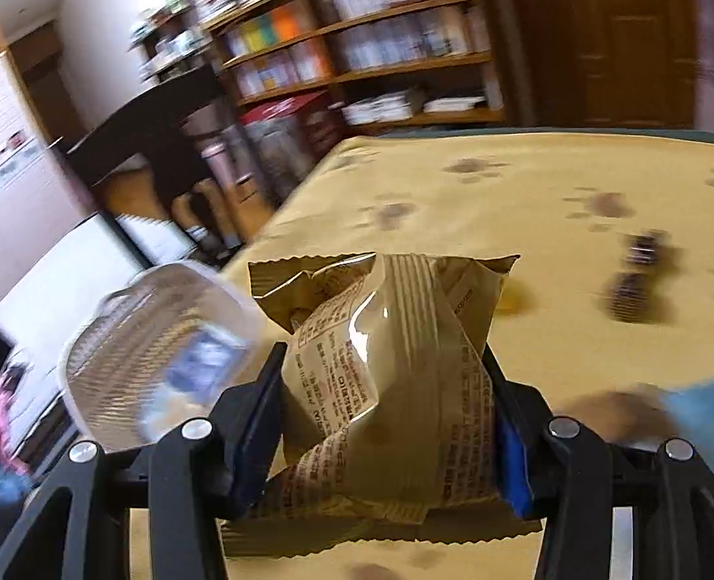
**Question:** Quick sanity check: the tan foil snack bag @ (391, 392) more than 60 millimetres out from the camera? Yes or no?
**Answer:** yes

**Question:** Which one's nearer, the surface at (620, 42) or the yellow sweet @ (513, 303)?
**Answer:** the yellow sweet @ (513, 303)

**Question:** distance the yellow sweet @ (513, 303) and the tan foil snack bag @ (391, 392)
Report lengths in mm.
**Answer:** 240 millimetres

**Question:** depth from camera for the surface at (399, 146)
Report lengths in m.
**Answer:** 0.521 metres

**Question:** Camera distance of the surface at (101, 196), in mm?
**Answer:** 631 millimetres

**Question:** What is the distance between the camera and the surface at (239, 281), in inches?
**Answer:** 16.4 inches

